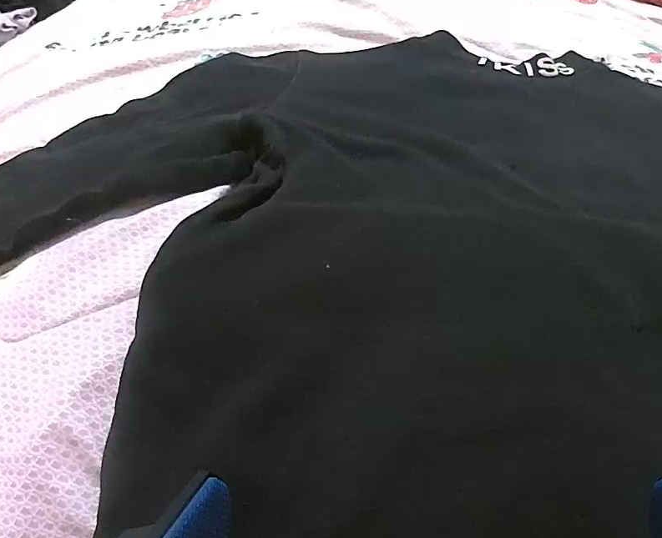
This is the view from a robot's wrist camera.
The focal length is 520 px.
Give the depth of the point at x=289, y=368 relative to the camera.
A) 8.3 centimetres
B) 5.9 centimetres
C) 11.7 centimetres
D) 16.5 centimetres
D
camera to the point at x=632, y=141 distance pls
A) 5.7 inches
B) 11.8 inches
B
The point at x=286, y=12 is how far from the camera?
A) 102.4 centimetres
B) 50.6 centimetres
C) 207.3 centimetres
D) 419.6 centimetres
B
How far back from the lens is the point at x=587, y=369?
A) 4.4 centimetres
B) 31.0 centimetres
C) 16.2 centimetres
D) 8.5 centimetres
C
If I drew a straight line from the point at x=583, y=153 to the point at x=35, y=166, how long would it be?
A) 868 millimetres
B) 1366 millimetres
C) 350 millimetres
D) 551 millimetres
C
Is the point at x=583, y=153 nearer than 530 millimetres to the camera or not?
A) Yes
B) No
A
